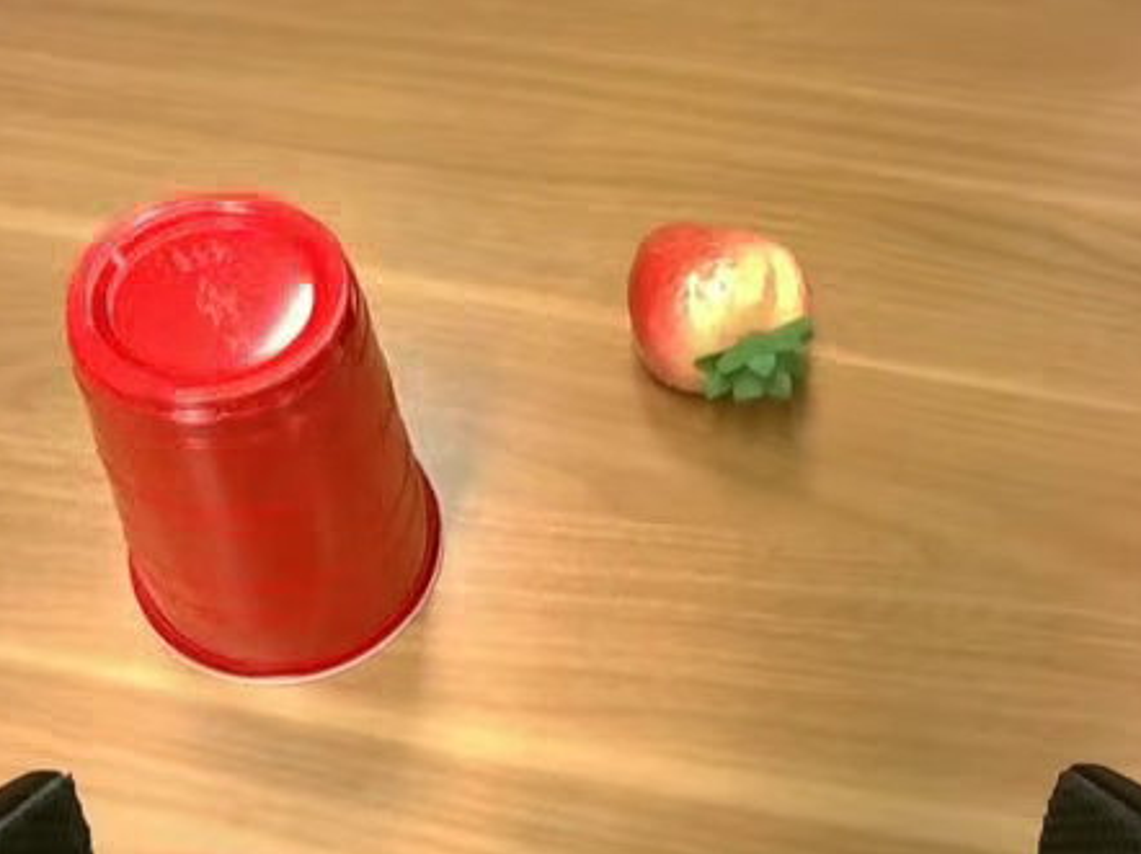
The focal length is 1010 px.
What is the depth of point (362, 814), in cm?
27.3
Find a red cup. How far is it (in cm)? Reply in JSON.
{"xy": [264, 470], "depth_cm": 22.5}
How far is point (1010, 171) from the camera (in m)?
0.43
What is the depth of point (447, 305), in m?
0.37
